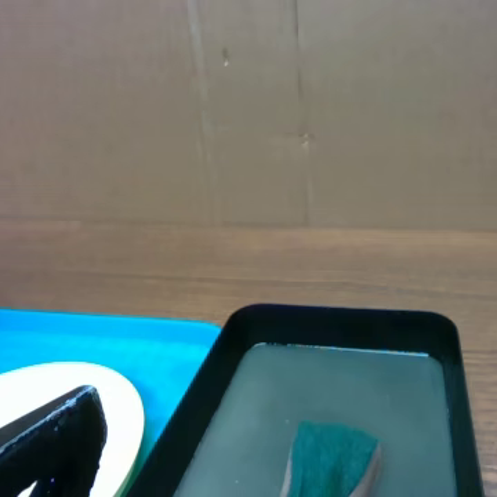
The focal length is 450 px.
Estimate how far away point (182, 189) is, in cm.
67.1
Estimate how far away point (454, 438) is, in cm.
29.5
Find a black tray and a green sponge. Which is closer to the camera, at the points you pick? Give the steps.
Black tray: at (349, 329), depth ≈ 38.4 cm
Green sponge: at (334, 463), depth ≈ 25.9 cm
Comparison: 25.9 < 38.4
Closer: green sponge
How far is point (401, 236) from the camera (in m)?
0.60
